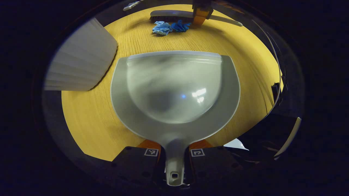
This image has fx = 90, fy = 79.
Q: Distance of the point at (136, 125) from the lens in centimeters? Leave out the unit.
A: 11.3
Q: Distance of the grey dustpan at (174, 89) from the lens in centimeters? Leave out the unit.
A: 14.4
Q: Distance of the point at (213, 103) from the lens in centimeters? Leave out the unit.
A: 14.2
